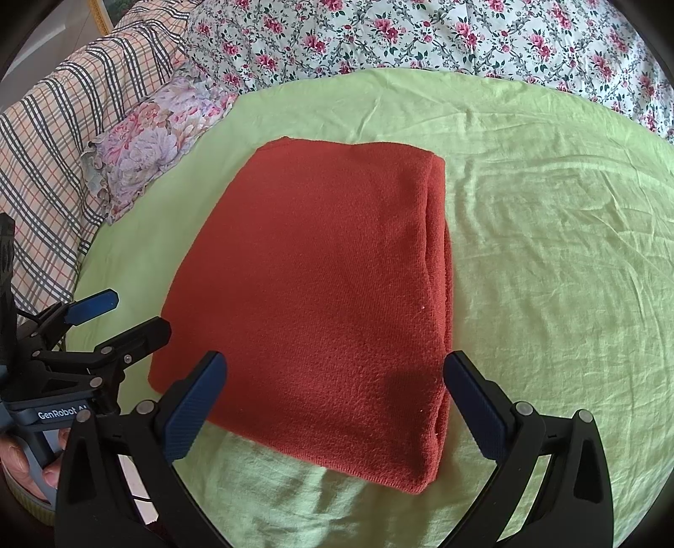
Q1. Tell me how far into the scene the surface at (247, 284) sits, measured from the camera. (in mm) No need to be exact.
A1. Approximately 184mm.

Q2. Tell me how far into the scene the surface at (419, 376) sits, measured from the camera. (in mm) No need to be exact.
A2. Approximately 125mm.

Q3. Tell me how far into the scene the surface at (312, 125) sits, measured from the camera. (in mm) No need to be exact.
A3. Approximately 365mm.

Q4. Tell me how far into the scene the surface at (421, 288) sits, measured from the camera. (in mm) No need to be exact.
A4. Approximately 149mm.

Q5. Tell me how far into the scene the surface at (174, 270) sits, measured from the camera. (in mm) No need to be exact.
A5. Approximately 260mm.

